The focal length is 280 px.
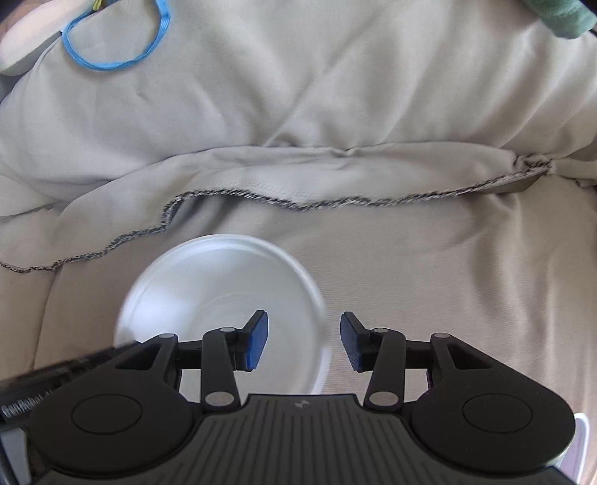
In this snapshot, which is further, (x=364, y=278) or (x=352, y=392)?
(x=364, y=278)

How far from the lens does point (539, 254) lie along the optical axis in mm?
230

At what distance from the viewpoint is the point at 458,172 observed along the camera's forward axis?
28.6 centimetres

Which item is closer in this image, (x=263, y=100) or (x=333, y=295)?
(x=333, y=295)

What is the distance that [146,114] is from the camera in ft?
0.932

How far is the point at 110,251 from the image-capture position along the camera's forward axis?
11.78 inches

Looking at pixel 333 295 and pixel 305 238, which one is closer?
pixel 333 295

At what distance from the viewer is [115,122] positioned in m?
0.286

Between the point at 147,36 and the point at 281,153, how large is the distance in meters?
0.228

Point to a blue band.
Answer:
(112, 52)

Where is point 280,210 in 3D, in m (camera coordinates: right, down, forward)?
(-0.024, -0.044, 0.297)

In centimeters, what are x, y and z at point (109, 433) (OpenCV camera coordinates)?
(-3.9, 3.7, 3.7)

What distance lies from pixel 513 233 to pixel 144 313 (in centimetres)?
34.1

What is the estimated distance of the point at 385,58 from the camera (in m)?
0.238

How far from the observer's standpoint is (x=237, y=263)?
0.159 meters

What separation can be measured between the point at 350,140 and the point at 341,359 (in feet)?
0.860

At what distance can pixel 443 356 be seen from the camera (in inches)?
2.82

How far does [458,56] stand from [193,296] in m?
0.356

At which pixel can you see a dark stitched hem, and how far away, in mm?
[299,202], 292 mm
